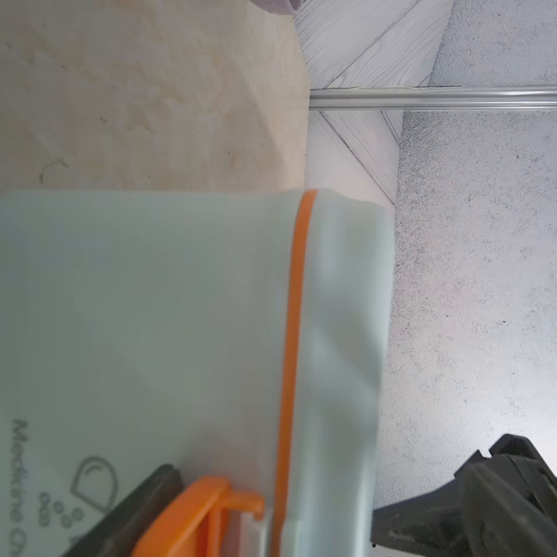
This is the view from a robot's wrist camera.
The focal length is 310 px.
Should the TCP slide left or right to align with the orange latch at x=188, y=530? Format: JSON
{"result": "left"}

